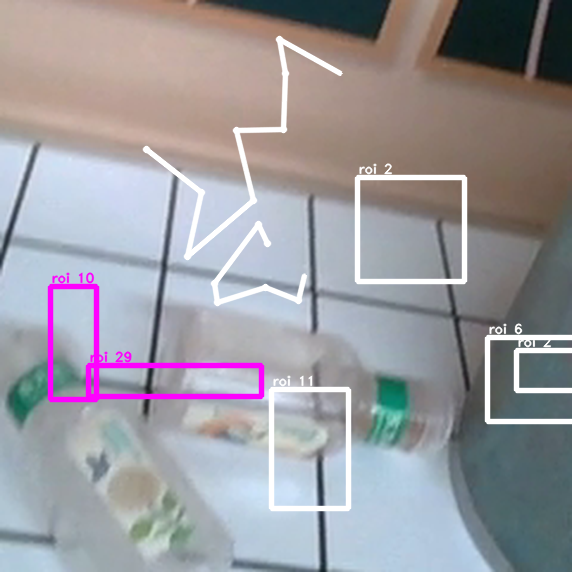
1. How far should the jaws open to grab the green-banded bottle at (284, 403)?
That'd be about 6.7 cm.
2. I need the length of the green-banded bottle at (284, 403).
My estimate is 16.4 cm.
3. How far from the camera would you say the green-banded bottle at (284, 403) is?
Around 49.5 cm.
